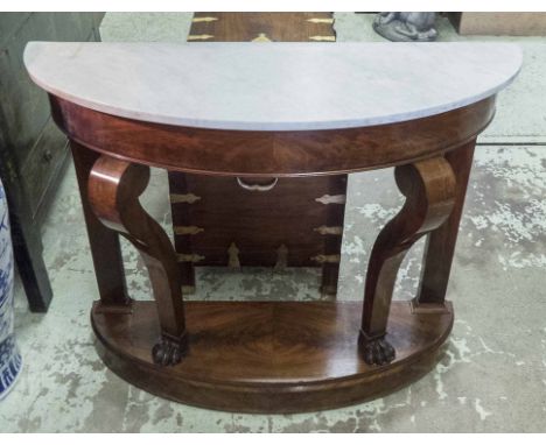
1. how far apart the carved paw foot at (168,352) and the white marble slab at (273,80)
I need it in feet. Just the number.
3.0
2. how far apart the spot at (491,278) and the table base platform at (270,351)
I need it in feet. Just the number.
2.9
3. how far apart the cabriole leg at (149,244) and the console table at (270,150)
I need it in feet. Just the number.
1.6
